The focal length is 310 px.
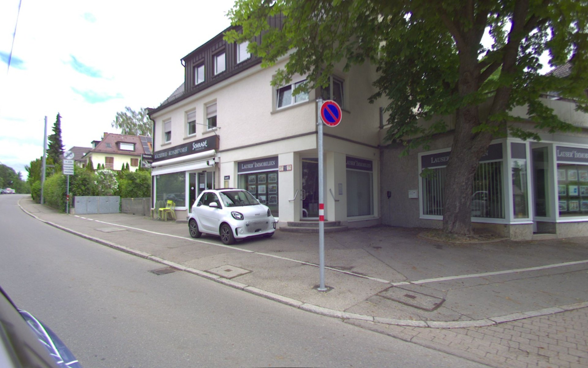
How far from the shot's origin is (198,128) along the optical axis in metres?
15.3

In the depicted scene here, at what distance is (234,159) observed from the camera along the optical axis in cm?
1322

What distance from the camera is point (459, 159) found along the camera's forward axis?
852 cm

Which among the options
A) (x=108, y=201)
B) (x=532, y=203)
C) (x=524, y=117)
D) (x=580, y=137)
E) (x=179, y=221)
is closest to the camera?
(x=524, y=117)

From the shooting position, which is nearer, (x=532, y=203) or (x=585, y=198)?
(x=532, y=203)

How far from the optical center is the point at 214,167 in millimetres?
13917

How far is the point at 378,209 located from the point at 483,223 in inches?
174

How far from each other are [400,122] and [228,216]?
5.89 meters

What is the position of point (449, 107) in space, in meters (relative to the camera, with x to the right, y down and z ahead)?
(4.22, -1.95, 8.07)

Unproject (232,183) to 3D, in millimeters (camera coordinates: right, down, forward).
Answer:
(-2456, 9, 13260)

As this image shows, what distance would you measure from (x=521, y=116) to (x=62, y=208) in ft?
85.3

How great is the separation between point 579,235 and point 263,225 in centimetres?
971

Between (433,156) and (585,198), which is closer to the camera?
(433,156)

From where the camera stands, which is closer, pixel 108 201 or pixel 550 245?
pixel 550 245

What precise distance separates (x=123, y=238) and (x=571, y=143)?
49.0 ft

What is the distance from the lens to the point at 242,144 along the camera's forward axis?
12.9m

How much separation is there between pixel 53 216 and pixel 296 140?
19337 mm

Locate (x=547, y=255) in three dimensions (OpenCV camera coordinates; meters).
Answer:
(5.95, 1.62, 7.04)

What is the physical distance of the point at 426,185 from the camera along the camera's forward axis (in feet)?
37.9

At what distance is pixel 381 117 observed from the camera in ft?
44.8

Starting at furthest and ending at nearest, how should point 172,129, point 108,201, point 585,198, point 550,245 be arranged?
point 108,201, point 172,129, point 585,198, point 550,245

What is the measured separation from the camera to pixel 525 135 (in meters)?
7.60

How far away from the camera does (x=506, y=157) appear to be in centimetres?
875
